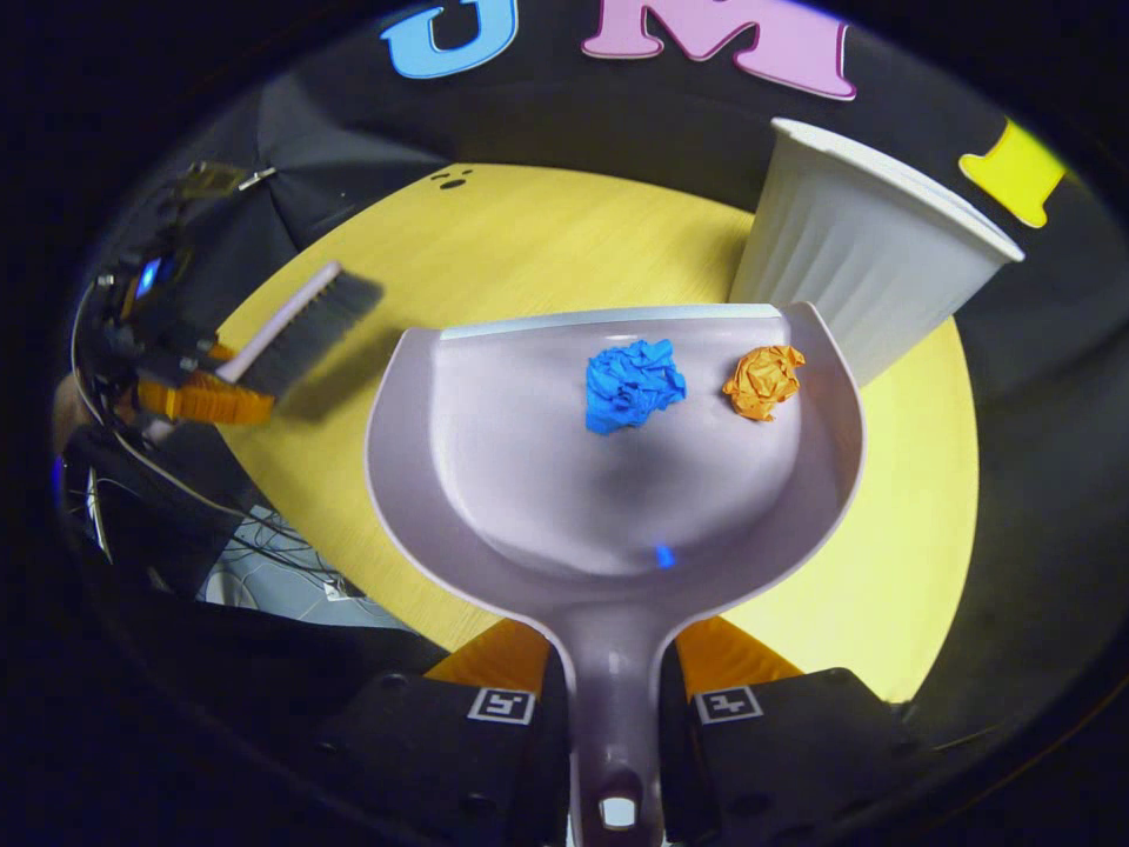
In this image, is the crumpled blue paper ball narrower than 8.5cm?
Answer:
yep
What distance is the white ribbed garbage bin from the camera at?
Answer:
14.6cm
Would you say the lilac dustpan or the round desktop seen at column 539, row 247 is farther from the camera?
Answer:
the round desktop
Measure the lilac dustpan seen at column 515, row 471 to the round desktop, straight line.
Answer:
28.0cm
